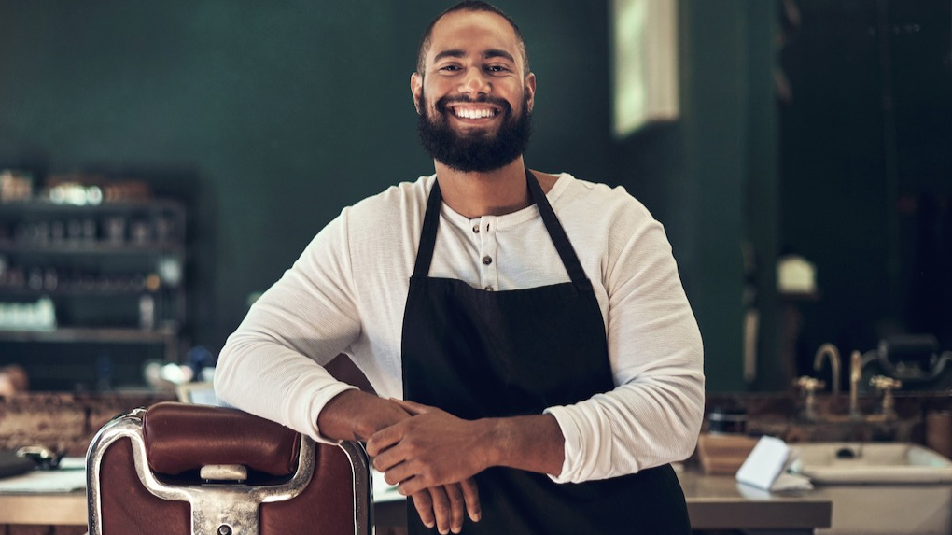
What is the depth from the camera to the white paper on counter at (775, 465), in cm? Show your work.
Edges: (736, 480), (810, 480)
Actual span parallel to the image plane ≈ 18.7 cm
Span in the image = 810 - 736 = 74 px
Focal length ≈ 920 px
Depth = focal length × actual span / span in the image = 920 × 18.7 / 74 = 232.5 cm
